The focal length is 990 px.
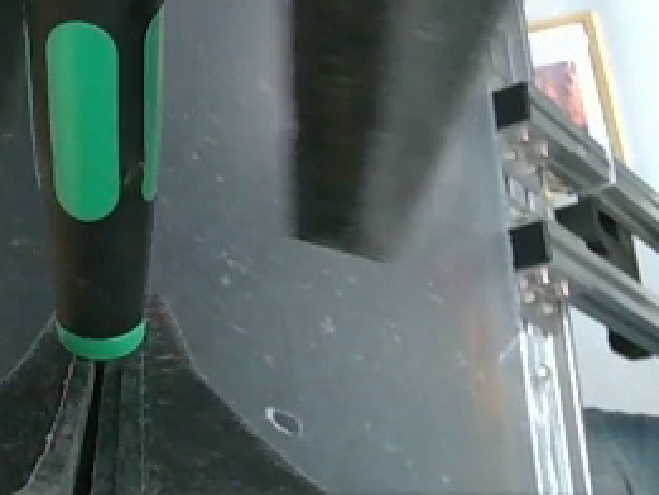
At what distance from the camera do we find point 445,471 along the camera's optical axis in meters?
0.56

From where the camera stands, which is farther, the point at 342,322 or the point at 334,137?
the point at 342,322

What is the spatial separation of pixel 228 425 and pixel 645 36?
7.984 ft

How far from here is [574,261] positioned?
2.413 feet

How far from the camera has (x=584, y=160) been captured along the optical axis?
31.65 inches

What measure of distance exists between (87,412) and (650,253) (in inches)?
34.09

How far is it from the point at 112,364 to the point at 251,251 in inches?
14.02

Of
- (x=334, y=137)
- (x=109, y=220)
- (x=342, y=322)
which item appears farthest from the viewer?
(x=342, y=322)

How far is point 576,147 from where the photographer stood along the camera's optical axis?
797mm

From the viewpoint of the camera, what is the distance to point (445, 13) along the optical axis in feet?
0.24

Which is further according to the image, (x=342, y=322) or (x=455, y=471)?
(x=455, y=471)

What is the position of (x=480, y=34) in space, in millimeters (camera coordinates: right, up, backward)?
(11, 16, -77)

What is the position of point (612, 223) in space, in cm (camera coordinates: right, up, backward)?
(22.7, 2.1, -85.9)

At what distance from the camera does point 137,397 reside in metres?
0.10

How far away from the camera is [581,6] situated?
8.109 ft

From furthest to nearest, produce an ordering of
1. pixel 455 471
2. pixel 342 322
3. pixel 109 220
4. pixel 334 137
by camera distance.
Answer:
pixel 455 471
pixel 342 322
pixel 109 220
pixel 334 137

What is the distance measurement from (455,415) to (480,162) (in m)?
0.20

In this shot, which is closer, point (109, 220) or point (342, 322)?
point (109, 220)

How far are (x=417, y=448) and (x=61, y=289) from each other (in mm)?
454

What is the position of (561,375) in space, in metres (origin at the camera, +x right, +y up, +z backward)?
(0.153, -0.085, -0.707)

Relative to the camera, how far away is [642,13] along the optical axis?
238.6 centimetres

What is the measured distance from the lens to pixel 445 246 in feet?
2.07
